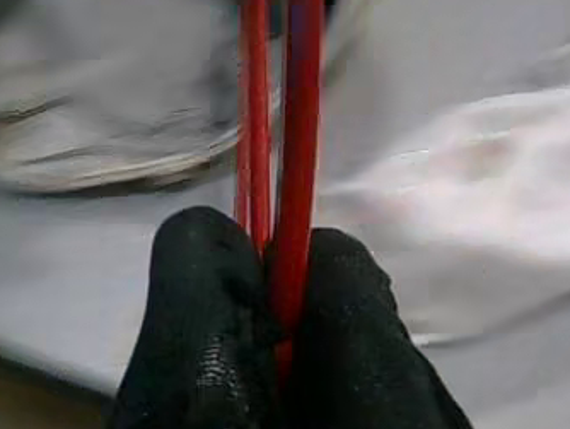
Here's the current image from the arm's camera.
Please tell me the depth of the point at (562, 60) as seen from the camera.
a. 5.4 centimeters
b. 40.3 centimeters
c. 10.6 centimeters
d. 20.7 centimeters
b

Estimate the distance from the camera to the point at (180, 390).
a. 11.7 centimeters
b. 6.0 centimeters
b

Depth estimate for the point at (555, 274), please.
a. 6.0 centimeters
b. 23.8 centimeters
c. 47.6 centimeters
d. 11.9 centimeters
b

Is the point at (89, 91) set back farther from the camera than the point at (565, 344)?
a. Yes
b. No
a

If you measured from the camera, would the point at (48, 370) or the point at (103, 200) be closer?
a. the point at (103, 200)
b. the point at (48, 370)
b

